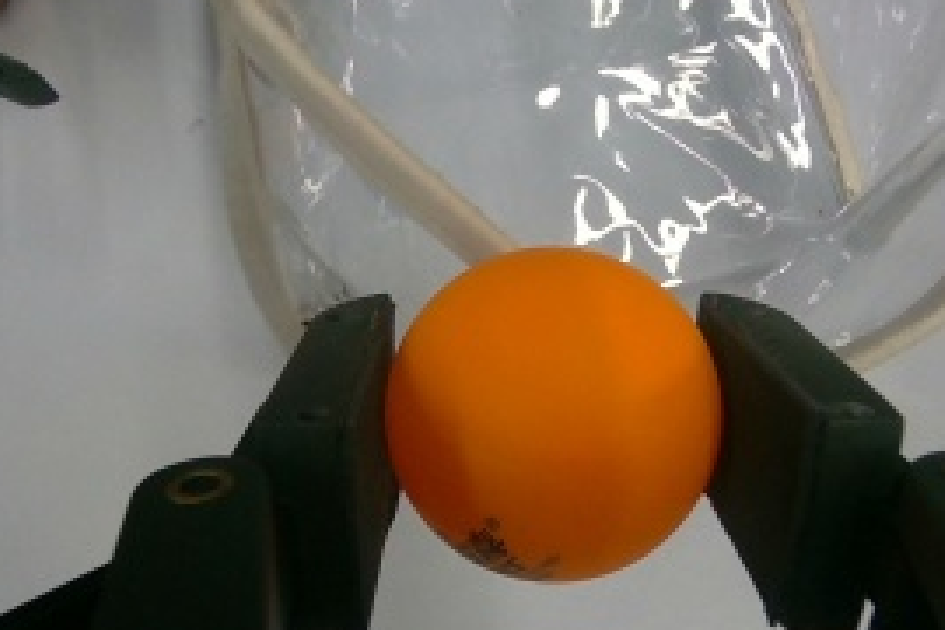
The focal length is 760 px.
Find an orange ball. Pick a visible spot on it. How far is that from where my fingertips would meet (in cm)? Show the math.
Where the fingertips would meet: at (552, 418), depth ≈ 11.2 cm
Orange ball: at (551, 400), depth ≈ 8.6 cm
Forward = object depth - fingertip depth = 8.6 - 11.2 = -2.6 cm
Right of the fingertips ≈ -0.2 cm
Down from the fingertips ≈ -0.4 cm
Total distance = sqrt(forward^2 + right^2 + down^2) = sqrt((-2.6)^2 + (-0.2)^2 + (-0.4)^2) = 2.6 cm
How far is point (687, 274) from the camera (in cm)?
31.6
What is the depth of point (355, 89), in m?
0.336
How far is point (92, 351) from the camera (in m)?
0.327
